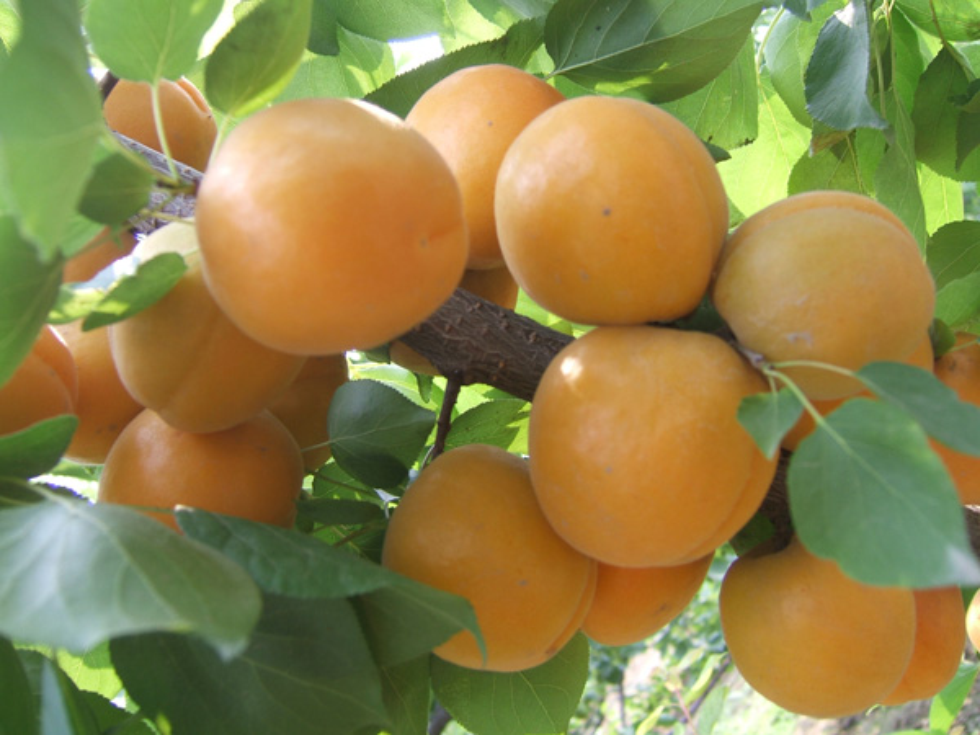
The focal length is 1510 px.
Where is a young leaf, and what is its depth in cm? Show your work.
Position in the image: (376, 432)
Opposite edges: (340, 387), (407, 476)
Apparent size = sqrt((407 - 340)**2 + (476 - 387)**2) = 111 px
Real size ~ 2.8 cm
Distance = focal length * real size / apparent size = 1510 * 2.8 / 111 = 38.1 cm
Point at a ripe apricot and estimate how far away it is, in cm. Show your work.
Position in the image: (330, 226)
Opposite edges: (196, 213), (464, 245)
Apparent size = sqrt((464 - 196)**2 + (245 - 213)**2) = 270 px
Real size ~ 5.1 cm
Distance = focal length * real size / apparent size = 1510 * 5.1 / 270 = 28.5 cm
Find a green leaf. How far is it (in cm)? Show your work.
Position in the image: (285, 557)
Opposite edges: (177, 521), (399, 582)
Apparent size = sqrt((399 - 177)**2 + (582 - 521)**2) = 230 px
Real size ~ 4.5 cm
Distance = focal length * real size / apparent size = 1510 * 4.5 / 230 = 29.5 cm
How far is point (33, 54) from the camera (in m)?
0.268
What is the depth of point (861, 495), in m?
0.274
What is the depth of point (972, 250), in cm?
46.8
